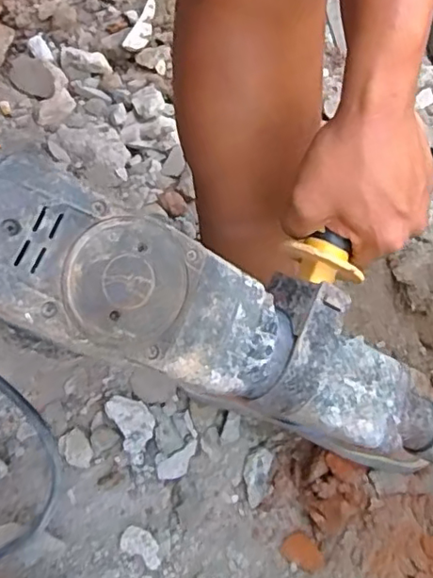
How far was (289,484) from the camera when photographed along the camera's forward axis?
595 millimetres

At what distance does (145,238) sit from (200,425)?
1.112ft

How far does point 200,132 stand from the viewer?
0.416 m

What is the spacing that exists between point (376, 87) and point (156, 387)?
39.5 centimetres

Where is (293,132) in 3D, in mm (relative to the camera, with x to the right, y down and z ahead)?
(58, -117, 422)

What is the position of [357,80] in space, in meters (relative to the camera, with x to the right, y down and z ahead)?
(0.075, -0.111, 0.294)

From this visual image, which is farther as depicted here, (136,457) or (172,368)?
(136,457)

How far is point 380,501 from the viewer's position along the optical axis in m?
0.544

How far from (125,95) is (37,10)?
231 millimetres

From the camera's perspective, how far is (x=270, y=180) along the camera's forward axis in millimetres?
437

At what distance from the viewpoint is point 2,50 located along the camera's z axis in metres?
0.778

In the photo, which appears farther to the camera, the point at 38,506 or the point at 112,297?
the point at 38,506

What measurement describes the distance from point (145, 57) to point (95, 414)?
1.494 ft

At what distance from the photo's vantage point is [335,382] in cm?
34.7

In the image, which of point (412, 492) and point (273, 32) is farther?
point (412, 492)

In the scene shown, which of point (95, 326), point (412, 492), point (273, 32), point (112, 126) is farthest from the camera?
point (112, 126)

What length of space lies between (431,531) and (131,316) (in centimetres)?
38.7

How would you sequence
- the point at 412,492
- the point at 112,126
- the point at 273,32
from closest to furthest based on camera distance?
the point at 273,32 → the point at 412,492 → the point at 112,126

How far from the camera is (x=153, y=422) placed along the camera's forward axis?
57.5 centimetres

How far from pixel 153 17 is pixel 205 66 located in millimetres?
445

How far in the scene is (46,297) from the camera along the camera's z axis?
0.267 metres

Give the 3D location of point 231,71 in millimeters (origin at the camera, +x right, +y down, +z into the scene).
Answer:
(10, -151, 386)

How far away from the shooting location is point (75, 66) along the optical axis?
74.8cm
